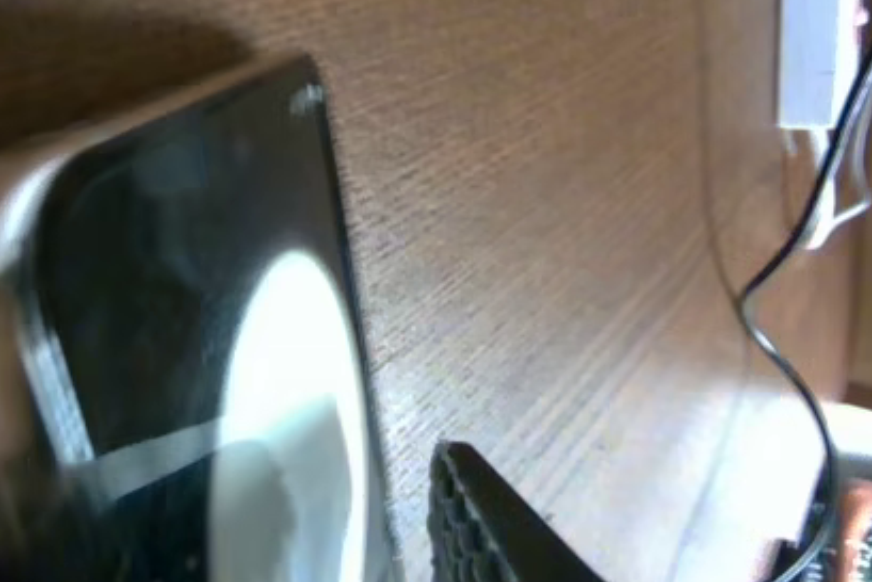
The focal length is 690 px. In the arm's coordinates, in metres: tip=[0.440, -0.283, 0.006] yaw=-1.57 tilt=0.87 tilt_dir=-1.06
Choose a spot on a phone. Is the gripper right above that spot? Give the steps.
Phone: at (139, 316)
Going straight down, the gripper lands at: (314, 469)
Gap right in the picture: about -0.030 m
Gap up in the picture: about 0.026 m
Picture right, in the arm's axes = (cos(yaw), sin(yaw)) = (cos(-1.57), sin(-1.57)) = (0.001, -1.000)
Picture up, in the arm's axes = (-sin(yaw), cos(yaw)) = (1.000, 0.001)
Move = gap right * picture right + gap up * picture up = -0.030 * (0.001, -1.000) + 0.026 * (1.000, 0.001) = (0.026, 0.030) m
Target = tip + move = (0.440, -0.283) + (0.026, 0.030) = (0.466, -0.253) m
Distance to move = sqrt(0.026^2 + 0.030^2) = 0.040 m
Lined up (within 0.02 m)? 0.040 >= 0.02, so no
